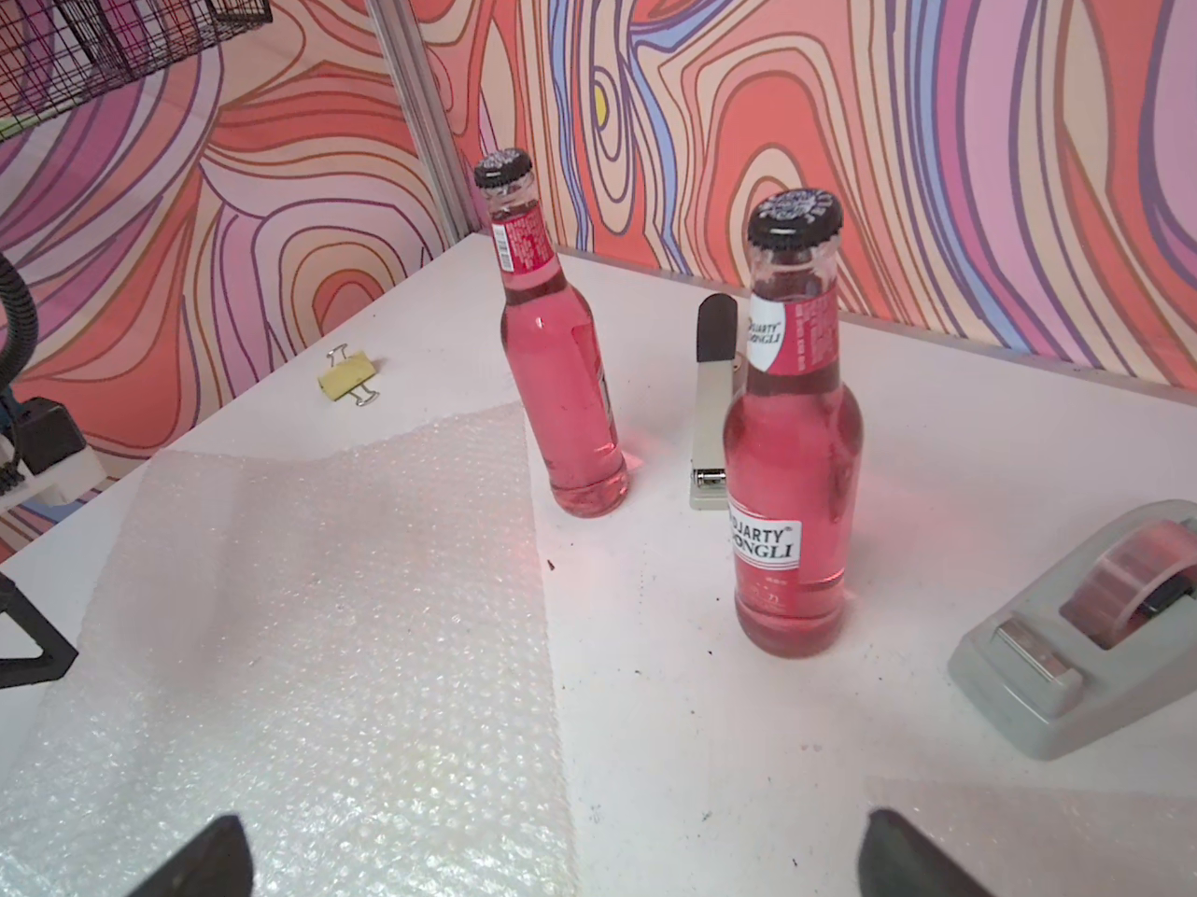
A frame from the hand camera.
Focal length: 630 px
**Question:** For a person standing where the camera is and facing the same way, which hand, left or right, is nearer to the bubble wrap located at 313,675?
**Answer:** Left.

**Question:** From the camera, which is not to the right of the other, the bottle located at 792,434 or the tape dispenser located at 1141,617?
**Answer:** The bottle.

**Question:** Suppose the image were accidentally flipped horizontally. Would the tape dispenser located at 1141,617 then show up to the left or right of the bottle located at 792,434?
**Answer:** Left.

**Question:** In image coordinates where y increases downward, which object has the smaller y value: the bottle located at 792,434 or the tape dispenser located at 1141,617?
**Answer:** The bottle.

